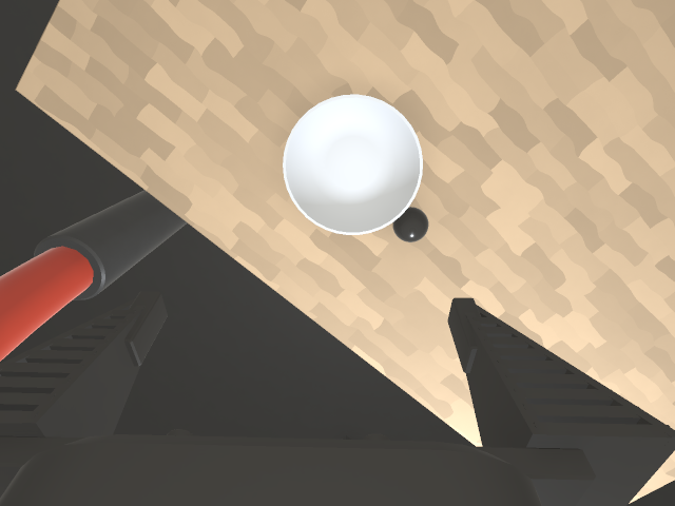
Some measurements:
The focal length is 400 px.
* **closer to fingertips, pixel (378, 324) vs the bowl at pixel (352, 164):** the bowl at pixel (352, 164)
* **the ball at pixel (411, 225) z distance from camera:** 425 mm
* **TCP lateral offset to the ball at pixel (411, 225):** 85 mm right
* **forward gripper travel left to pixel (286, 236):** 314 mm
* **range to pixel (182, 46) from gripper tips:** 389 mm
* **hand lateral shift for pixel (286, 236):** 57 mm left
